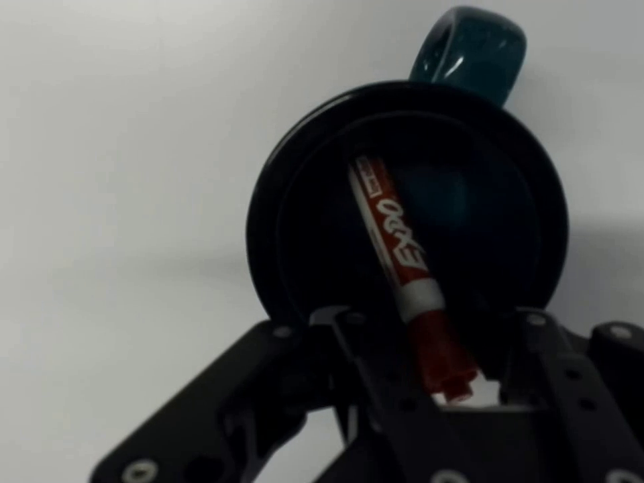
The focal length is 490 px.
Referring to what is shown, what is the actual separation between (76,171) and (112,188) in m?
0.02

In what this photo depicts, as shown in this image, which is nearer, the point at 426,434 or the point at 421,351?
the point at 426,434

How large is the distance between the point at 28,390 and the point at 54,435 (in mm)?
31

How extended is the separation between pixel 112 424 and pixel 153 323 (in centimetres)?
7.0

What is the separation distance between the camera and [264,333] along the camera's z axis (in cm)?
11.9

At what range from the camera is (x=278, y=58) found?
22.8 cm

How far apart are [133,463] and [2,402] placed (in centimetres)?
25.3

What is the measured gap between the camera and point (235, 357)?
109 mm

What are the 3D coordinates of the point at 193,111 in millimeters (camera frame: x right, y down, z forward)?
(-61, -62, 235)

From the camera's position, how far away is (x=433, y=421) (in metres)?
0.08

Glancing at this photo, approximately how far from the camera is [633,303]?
0.858ft

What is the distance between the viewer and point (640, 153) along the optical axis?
240 mm

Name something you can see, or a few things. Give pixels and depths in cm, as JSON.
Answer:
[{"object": "red-and-white marker", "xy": [394, 228], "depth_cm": 17.9}, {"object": "dark green mug", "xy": [473, 60], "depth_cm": 15.4}]

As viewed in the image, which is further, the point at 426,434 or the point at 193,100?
the point at 193,100

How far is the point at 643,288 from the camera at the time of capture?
0.851 ft

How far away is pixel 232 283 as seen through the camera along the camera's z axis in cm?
25.8

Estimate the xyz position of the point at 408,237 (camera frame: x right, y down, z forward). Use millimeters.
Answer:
(31, -1, 178)

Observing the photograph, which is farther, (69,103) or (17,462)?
(17,462)
